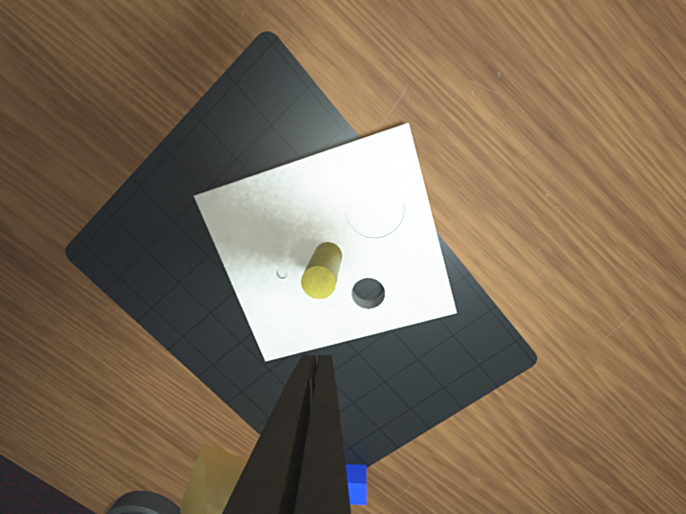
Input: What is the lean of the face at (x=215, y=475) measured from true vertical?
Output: 0°
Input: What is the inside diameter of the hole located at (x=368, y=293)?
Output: 1.1 inches
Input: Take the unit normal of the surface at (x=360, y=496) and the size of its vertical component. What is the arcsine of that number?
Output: 89°
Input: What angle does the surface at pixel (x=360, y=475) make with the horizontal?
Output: 90°
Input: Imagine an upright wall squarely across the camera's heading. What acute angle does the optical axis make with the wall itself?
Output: 17°
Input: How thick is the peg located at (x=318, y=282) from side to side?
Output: 0.9 inches
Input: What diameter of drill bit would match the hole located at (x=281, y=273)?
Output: 0.4 inches
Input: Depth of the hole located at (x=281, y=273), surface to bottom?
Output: 0.2 inches
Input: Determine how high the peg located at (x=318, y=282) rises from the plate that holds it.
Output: 2.4 inches
